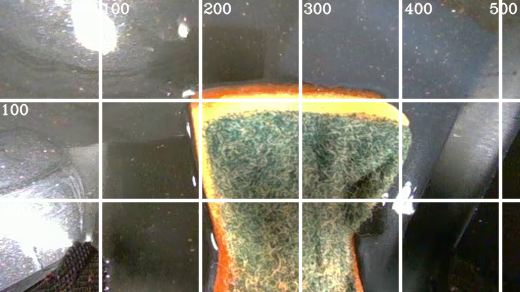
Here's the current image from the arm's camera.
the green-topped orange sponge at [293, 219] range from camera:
8.2 cm.
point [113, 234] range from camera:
10.5 cm.
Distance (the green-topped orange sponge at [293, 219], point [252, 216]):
1.0 cm.
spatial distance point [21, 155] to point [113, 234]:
3.5 cm.
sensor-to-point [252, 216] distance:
8.2 cm.
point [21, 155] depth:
9.7 cm.
